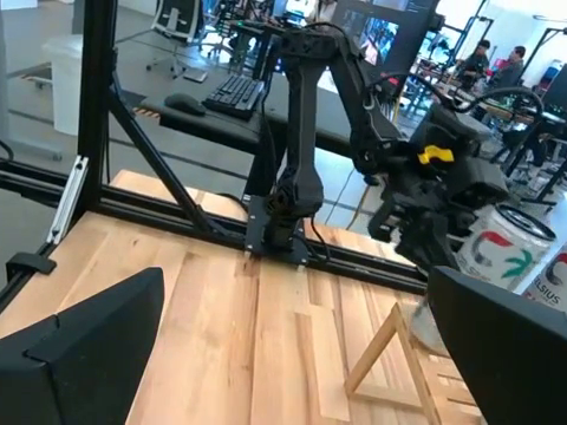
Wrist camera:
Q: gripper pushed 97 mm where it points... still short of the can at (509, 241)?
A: yes
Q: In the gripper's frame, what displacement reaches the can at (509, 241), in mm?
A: 212 mm to the right / 88 mm down / 220 mm forward
